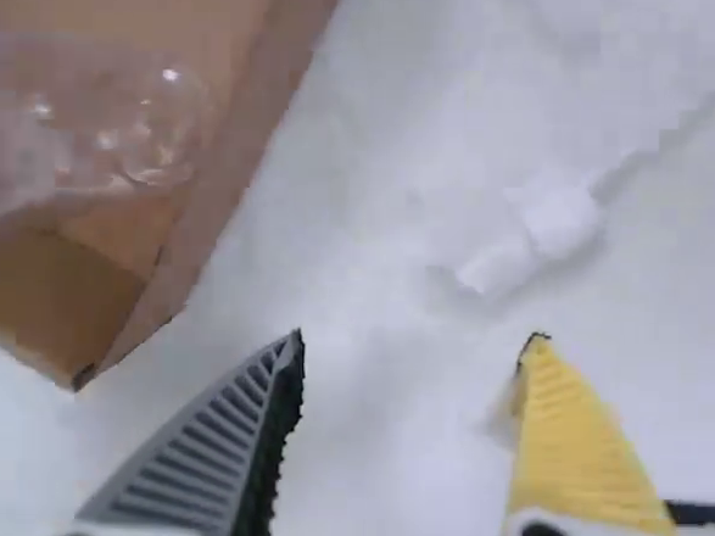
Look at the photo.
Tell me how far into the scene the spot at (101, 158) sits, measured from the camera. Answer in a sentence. I'd say 16.9 cm.
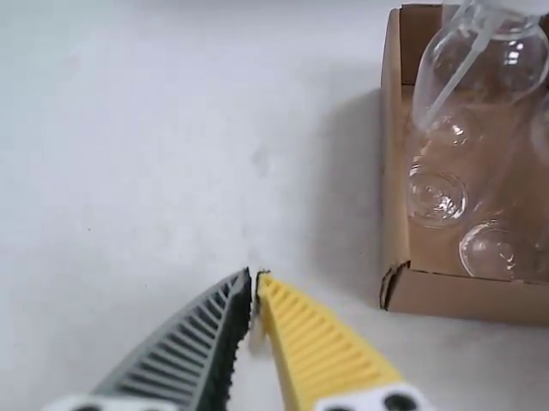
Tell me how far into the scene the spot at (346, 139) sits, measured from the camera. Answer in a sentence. I'd say 23.0 cm.
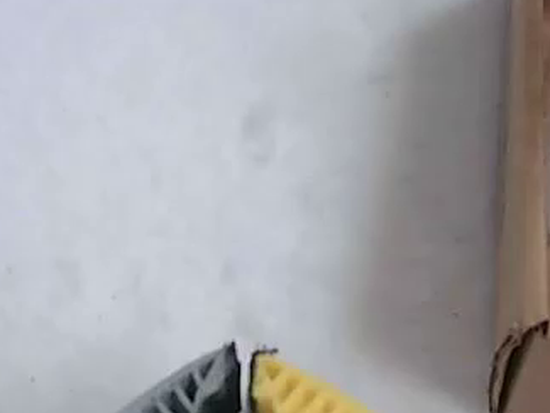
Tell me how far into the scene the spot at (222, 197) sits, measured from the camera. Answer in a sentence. I'd say 22.2 cm.
